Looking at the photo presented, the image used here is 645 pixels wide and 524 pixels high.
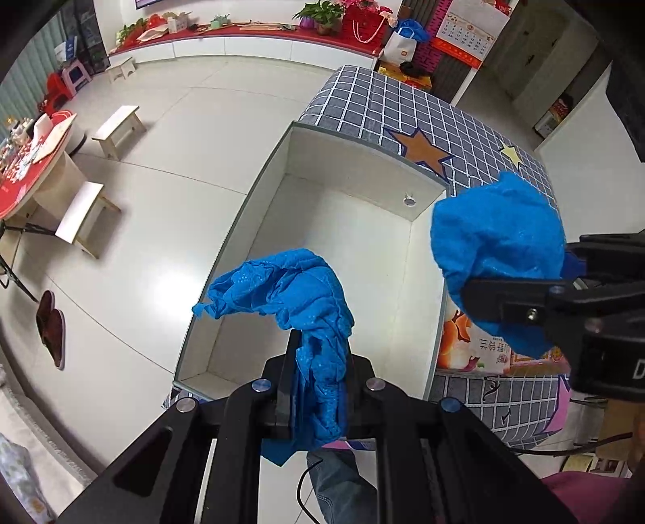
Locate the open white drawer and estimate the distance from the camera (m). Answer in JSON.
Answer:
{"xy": [306, 225], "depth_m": 0.307}

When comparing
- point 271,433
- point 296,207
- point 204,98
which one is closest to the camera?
point 271,433

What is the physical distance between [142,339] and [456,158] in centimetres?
107.7

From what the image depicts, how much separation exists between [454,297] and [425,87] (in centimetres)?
173.8

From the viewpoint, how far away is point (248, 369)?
24.7 centimetres

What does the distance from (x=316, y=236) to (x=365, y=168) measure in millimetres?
106

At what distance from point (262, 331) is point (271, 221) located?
133 mm

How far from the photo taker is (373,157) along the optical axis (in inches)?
10.34

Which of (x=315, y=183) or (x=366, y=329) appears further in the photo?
(x=315, y=183)

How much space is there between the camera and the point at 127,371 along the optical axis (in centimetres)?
66.7

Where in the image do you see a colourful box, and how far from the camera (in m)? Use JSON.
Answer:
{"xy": [471, 350], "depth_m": 0.226}

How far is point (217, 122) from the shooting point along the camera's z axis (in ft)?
3.483

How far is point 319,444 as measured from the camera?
3.22 inches

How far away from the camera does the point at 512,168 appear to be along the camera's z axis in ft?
1.504

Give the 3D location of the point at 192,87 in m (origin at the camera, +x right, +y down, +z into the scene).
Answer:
(-0.840, -1.271, 1.159)

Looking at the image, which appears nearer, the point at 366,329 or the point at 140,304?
the point at 366,329

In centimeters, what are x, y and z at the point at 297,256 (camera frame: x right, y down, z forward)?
(-0.8, -0.8, 10.1)

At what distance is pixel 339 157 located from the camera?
10.87 inches

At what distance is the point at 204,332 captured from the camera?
194 millimetres

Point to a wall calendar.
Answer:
[467, 32]
